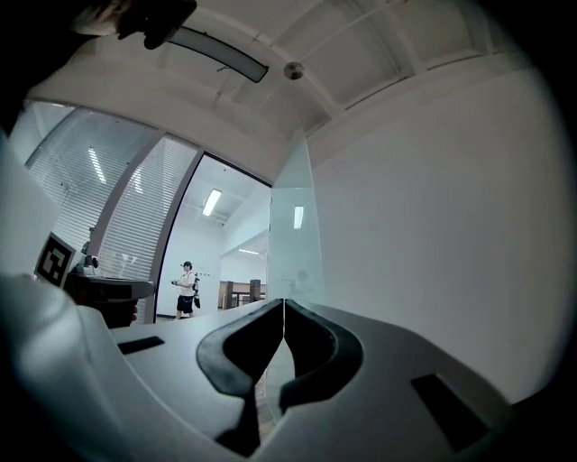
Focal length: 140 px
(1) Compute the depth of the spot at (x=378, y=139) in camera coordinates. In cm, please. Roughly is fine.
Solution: 103 centimeters, roughly.
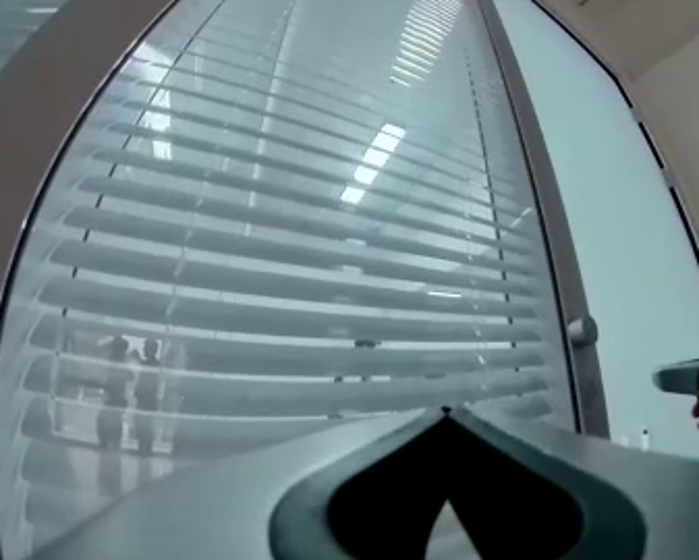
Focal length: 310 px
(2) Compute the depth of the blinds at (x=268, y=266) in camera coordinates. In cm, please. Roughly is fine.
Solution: 20 centimeters, roughly.
